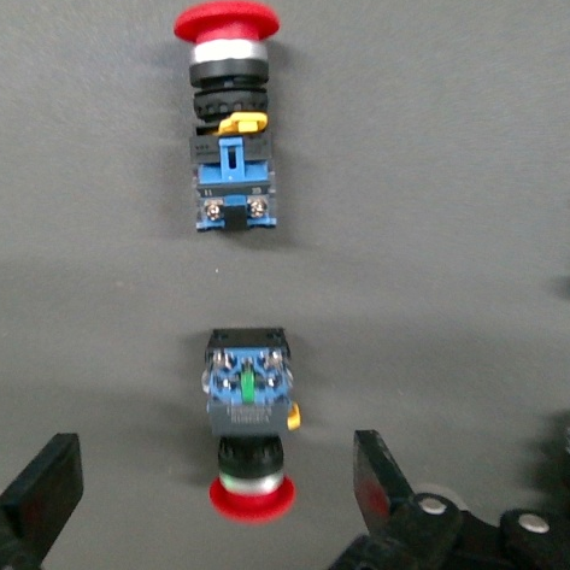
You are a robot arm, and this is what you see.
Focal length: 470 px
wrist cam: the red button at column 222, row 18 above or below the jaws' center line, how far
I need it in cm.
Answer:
Up by 15.4cm
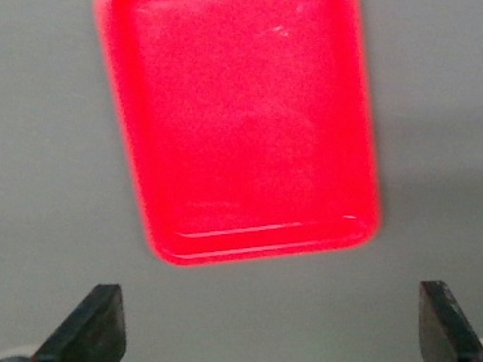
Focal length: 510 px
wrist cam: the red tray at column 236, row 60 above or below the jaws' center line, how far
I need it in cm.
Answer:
Up by 9.7cm
